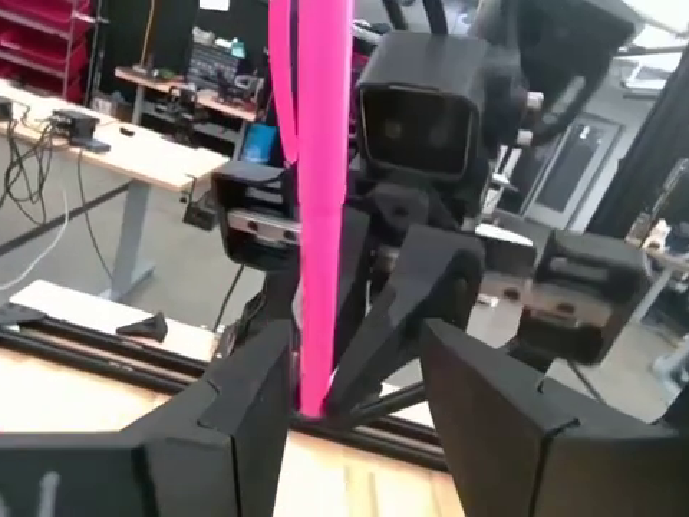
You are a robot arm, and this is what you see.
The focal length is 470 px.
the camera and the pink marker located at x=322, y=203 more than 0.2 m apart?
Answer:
No.
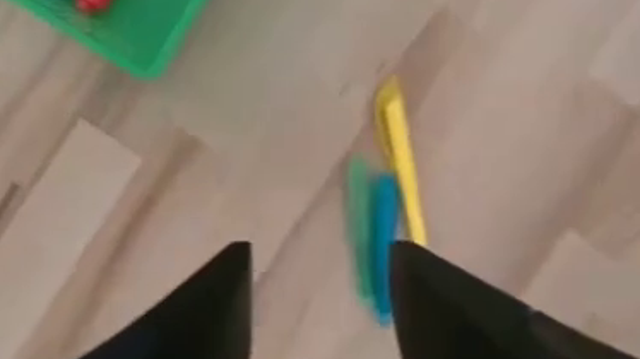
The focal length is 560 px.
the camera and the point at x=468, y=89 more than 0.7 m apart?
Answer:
No.
